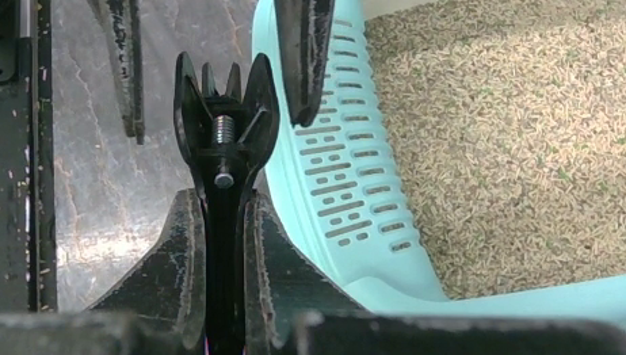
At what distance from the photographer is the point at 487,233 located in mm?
481

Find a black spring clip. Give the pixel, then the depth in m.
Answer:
(222, 125), 0.131 m

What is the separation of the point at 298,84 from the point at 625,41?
1.632 feet

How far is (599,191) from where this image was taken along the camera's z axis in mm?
496

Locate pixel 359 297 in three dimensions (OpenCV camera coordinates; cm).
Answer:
(2.6, 6.9, 35.1)

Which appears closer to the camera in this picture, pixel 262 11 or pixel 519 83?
pixel 262 11

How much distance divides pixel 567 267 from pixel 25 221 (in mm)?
441

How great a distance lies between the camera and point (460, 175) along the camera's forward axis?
0.493m

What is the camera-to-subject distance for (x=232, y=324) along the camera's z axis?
0.349 ft

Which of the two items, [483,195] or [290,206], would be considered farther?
[483,195]

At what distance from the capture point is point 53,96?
0.523m

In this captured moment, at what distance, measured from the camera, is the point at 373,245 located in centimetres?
37.6

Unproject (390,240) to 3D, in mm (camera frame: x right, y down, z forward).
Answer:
(47, 39, 381)

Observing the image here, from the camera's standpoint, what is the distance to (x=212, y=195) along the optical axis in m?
0.129

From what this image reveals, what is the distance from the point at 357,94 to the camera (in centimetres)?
42.0

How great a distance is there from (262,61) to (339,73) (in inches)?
11.37

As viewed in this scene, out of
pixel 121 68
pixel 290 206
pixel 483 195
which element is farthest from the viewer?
pixel 483 195

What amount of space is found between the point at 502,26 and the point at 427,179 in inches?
6.51
